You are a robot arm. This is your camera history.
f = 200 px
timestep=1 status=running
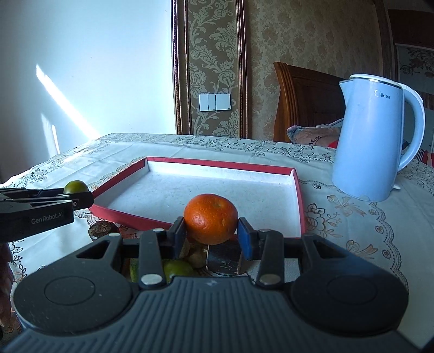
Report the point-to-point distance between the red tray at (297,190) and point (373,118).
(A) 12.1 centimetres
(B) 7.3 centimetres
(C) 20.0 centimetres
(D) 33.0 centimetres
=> C
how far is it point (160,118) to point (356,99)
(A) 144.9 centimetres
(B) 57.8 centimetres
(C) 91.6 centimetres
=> C
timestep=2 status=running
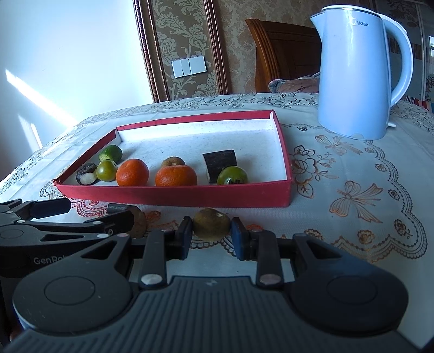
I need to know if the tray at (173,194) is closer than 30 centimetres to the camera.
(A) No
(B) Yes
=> B
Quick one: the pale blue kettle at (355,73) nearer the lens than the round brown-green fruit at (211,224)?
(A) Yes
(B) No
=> B
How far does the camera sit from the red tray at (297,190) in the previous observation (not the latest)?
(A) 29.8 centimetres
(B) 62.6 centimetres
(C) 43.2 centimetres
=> A
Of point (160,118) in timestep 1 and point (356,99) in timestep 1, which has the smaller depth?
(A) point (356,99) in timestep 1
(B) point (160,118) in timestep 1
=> A
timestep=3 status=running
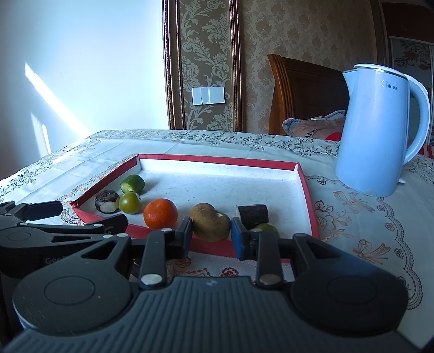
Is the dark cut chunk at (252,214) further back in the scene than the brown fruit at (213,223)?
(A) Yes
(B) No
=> A
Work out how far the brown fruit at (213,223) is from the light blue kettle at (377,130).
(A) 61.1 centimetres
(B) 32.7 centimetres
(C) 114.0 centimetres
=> B
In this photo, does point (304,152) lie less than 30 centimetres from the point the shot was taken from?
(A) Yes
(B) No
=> B
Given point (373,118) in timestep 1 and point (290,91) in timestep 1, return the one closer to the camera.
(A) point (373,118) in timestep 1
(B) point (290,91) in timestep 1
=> A
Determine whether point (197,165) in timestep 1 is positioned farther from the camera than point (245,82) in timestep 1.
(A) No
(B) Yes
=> A
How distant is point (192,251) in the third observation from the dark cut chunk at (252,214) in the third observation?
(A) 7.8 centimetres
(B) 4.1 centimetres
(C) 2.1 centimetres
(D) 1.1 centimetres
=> A
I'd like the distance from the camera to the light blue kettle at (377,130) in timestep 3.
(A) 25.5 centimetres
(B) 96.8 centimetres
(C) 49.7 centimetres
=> A
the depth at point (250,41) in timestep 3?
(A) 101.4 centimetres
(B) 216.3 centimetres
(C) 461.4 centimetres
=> A
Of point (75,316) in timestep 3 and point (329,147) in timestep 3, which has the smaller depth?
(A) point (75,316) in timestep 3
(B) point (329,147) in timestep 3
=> A
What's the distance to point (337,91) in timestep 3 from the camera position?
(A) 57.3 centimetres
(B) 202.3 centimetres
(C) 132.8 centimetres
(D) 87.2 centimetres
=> C
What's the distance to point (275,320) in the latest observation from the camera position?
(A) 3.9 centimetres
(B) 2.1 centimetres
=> A
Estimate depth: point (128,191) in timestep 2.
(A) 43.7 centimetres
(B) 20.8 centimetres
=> B
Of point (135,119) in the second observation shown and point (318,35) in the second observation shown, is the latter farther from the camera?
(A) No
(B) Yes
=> B
